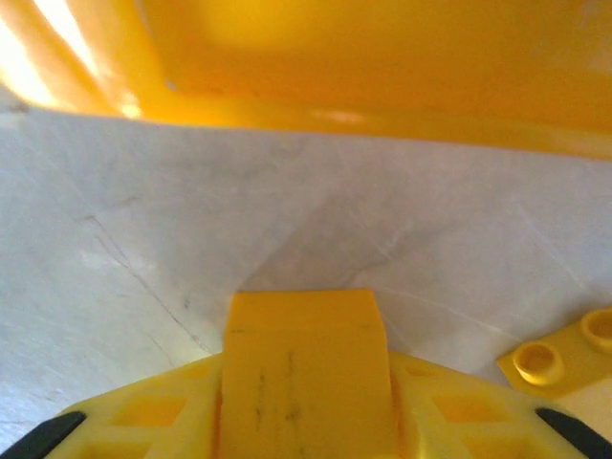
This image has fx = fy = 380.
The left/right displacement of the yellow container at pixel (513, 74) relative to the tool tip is 3.6 cm right.
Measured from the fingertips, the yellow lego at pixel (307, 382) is 2.1 cm away.
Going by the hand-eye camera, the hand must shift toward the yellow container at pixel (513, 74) up.
